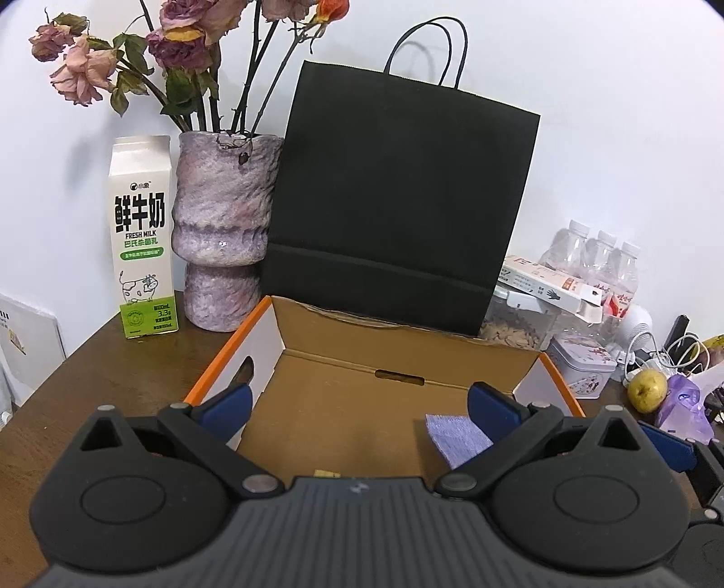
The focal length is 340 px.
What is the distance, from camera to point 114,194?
0.879ft

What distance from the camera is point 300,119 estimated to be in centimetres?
29.8

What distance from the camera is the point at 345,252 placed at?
13.84 inches

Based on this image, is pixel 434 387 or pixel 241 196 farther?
pixel 434 387

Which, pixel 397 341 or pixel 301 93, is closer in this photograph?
pixel 301 93

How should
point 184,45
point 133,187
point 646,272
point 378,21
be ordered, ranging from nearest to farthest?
point 184,45 → point 133,187 → point 378,21 → point 646,272

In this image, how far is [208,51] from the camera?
8.35 inches

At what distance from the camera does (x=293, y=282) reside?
0.364 meters

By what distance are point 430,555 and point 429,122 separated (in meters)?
0.338

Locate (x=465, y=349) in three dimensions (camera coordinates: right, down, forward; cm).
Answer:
(12.0, 5.4, 36.7)

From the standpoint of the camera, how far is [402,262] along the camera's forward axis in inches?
13.88

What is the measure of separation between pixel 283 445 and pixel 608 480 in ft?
0.867

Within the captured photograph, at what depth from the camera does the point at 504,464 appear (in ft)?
0.212

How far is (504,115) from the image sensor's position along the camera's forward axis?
0.278 metres

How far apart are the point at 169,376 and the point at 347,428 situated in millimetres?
193

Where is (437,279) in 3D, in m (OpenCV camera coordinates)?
(0.083, -0.024, 0.356)

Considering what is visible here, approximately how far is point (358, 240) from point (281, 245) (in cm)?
8.1

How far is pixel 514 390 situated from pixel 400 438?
17.7cm

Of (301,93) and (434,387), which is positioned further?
(434,387)

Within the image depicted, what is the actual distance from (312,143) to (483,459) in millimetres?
318

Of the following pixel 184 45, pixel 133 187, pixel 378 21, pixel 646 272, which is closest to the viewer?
pixel 184 45

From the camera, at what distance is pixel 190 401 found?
0.647ft

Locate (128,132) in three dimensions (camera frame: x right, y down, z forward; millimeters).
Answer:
(-365, -268, 391)
